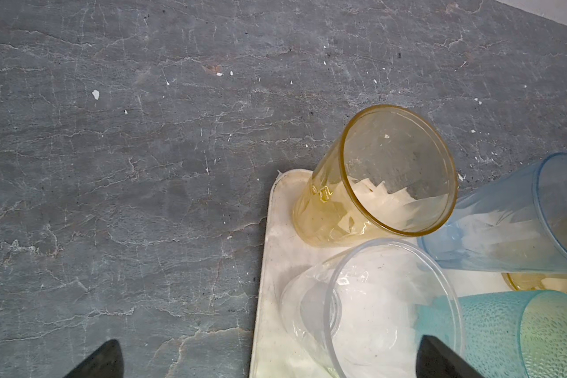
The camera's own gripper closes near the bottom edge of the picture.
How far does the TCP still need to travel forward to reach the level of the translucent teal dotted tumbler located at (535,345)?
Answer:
7.4 cm.
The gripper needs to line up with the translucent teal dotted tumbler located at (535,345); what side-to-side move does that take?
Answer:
18.1 cm to the right.
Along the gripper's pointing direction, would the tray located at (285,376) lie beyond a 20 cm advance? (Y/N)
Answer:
N.
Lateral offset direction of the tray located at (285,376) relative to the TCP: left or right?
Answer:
Right.
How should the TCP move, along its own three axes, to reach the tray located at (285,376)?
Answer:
1.3 cm to the right, 17.1 cm down, 10.5 cm forward.
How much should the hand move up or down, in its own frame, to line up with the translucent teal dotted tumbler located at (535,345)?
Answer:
9.2 cm down.
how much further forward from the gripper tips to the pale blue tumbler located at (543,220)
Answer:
11.0 cm.
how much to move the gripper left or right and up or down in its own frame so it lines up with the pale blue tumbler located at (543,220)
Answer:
18.7 cm to the right, 2.0 cm down.
